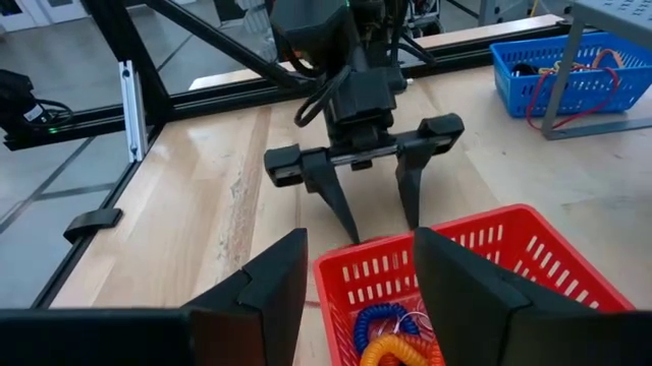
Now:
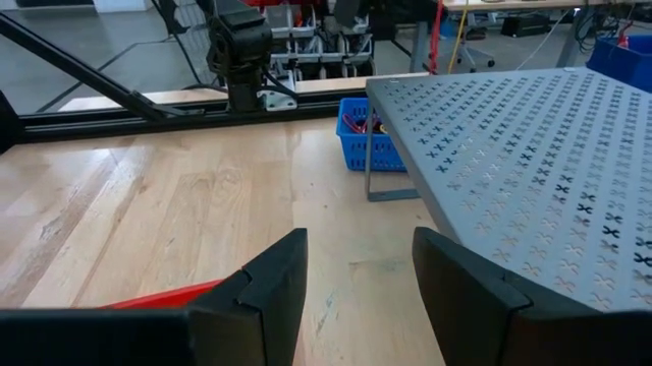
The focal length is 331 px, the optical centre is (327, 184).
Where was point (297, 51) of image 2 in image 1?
hidden
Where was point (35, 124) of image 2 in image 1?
[181, 102]
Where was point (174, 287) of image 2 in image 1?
[386, 233]
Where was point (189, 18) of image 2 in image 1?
[249, 1]
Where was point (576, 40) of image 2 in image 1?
out of view
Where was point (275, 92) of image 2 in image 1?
[400, 48]
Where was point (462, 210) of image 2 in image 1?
out of view
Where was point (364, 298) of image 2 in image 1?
[595, 235]
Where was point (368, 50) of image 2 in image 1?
[435, 10]
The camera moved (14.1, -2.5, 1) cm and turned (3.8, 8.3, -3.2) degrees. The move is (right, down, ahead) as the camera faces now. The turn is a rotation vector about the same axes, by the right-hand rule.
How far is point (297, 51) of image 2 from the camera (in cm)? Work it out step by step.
In image 1: hidden, so can't triangulate
Depth by eye ≈ 201.4 cm
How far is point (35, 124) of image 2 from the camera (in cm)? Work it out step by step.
In image 1: (181, 102)
Lens distortion: small
Without the rotation = (181, 102) rotated by (-3.8, -8.3, 3.2) degrees = (127, 110)
Parallax in x = 127 - 35 = 92 px
Pixels from centre = 127 - 327 = -200 px
Depth = (focal length · move right - pixels from centre · move ahead) / parallax = (331 · 14.1 - (-200) · 1) / 92 = (4667.1 - (-200)) / 92 = 4867.1 / 92 = 52.9 cm
